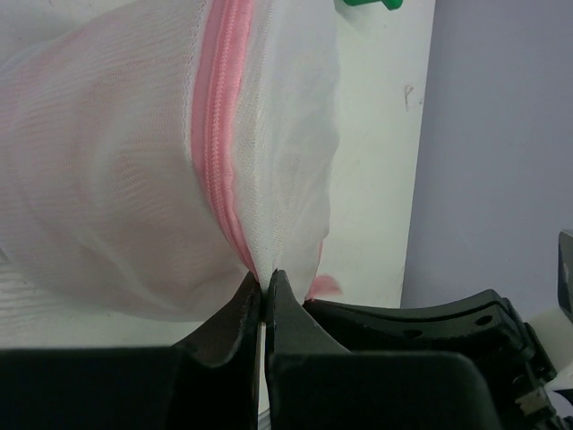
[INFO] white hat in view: N
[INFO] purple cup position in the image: not found
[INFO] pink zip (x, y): (218, 171)
